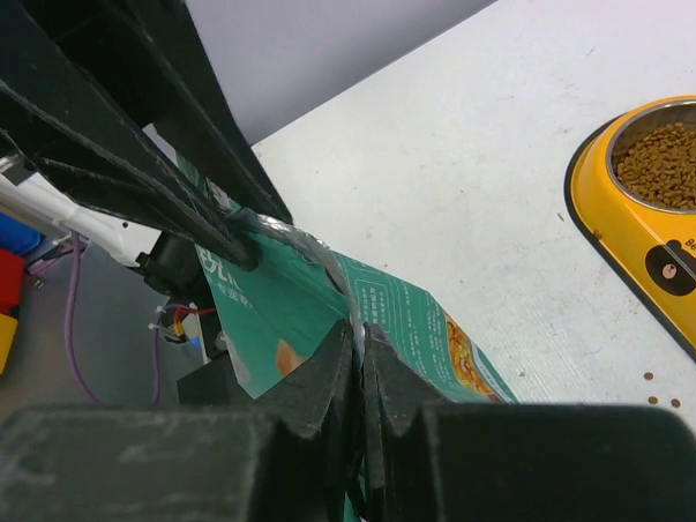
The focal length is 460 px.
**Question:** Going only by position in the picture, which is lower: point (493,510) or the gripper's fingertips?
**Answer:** Point (493,510).

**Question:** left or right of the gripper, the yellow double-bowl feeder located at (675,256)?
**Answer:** Right!

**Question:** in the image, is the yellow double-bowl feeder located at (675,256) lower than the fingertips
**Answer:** No.

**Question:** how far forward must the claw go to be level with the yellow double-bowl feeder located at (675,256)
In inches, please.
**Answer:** About 7.6 in.

